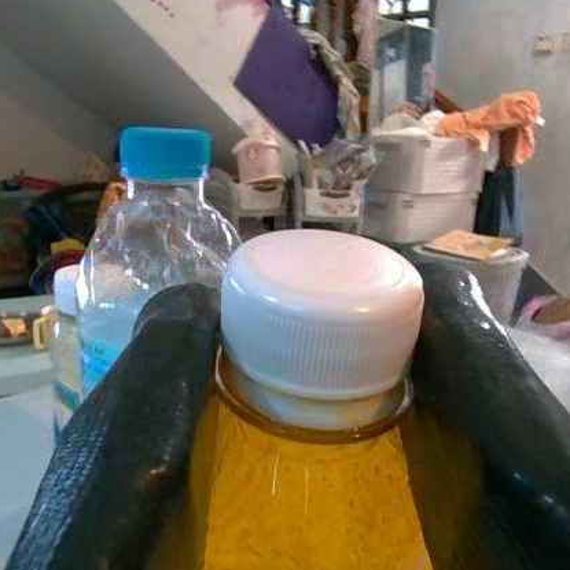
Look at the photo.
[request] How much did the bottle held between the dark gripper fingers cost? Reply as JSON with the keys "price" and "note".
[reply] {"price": null, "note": "The photo does not show what the bottle cost, so I can't tell."}
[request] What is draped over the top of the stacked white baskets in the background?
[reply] An orange cloth is draped over the top of the stacked white baskets.
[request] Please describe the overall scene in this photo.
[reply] Two dark gripper fingers hold a bottle with a white cap and an amber-colored body, and a clear bottle with a blue cap stands to the left. Behind them is a cluttered room with white baskets, an orange cloth and a purple panel against a sloping wall.
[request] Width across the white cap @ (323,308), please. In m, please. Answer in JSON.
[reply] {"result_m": 0.026}
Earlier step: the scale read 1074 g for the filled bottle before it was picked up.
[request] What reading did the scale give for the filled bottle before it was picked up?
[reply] The scale read 1074 g.
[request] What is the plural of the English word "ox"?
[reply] Oxen
